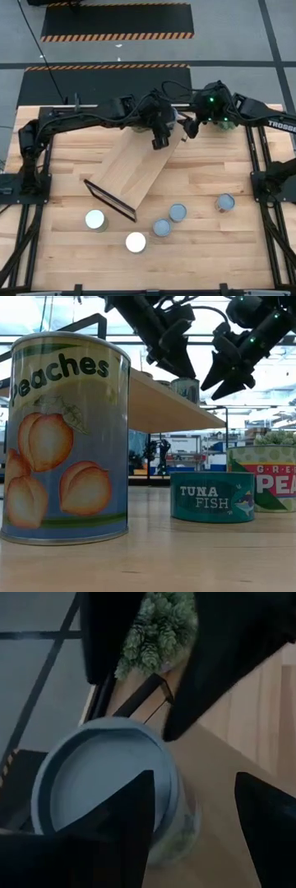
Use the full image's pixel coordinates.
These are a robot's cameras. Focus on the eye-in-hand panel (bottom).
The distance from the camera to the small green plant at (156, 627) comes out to 31.9 cm.
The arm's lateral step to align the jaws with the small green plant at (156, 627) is 3.4 cm to the left.
